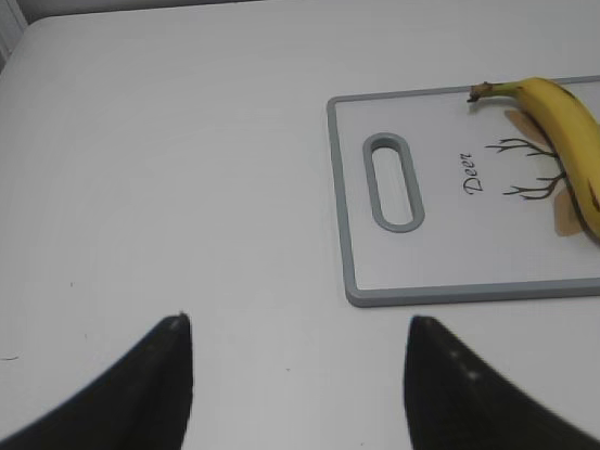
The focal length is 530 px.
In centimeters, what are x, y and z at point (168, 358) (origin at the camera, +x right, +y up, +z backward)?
(-2.4, -2.5, -10.0)

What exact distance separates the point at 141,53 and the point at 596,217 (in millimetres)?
490

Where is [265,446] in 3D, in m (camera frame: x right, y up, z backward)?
(-0.021, -0.136, -0.331)

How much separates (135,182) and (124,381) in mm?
415

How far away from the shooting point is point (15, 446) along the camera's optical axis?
0.230 ft

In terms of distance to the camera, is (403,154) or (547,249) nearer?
(547,249)

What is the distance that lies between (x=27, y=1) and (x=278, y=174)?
17.75 inches

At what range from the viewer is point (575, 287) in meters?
0.378

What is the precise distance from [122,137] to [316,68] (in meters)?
0.213

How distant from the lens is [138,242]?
1.433 ft

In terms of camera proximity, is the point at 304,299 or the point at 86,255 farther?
the point at 86,255

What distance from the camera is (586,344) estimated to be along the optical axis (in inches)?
14.05

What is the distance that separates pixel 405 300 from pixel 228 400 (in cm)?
14.0

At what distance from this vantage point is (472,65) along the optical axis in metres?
0.545

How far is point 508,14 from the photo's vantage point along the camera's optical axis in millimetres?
596

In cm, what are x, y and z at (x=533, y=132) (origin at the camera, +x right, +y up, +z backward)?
(20.4, 8.1, -47.3)

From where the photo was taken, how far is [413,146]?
1.556 feet

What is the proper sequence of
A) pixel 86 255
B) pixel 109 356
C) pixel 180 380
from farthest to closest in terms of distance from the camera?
1. pixel 86 255
2. pixel 109 356
3. pixel 180 380

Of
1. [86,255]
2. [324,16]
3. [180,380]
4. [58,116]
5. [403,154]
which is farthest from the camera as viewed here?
[324,16]

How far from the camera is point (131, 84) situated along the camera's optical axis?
574 mm

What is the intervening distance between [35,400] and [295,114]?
0.328 m

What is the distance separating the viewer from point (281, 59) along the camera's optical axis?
0.580m

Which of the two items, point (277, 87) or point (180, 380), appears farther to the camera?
point (277, 87)
